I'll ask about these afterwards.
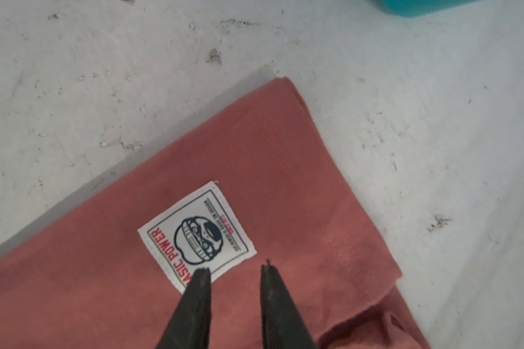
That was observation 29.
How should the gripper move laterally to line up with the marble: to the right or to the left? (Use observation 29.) left
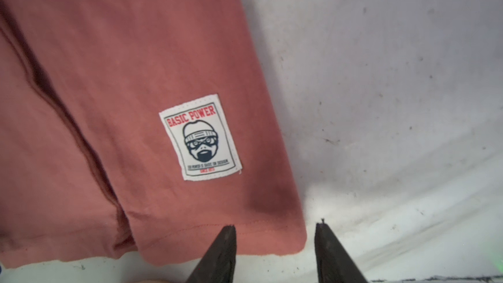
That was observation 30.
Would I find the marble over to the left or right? right
